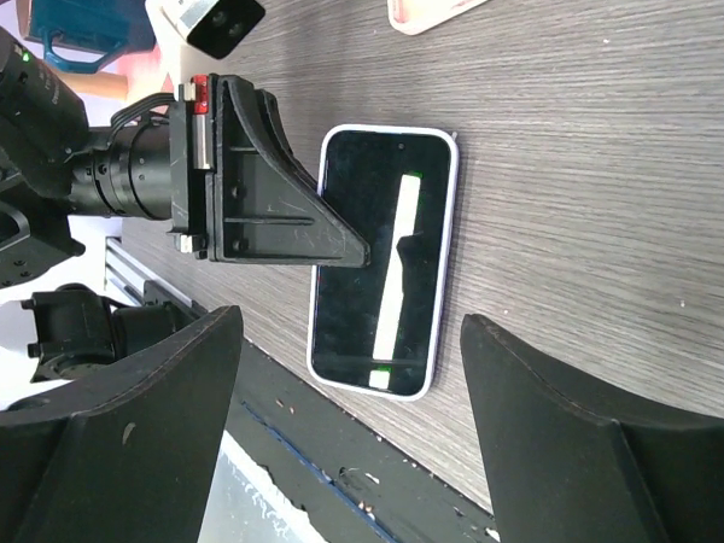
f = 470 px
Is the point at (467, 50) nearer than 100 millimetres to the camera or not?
No
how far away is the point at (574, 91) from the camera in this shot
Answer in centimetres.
The camera is 20.5 centimetres from the point at (574, 91).
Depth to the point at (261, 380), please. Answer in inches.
16.5 inches.
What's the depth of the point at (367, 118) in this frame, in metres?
Depth: 0.302 metres.
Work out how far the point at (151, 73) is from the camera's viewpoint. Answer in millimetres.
About 501 millimetres.
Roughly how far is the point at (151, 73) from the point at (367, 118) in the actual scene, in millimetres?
roughly 326 millimetres
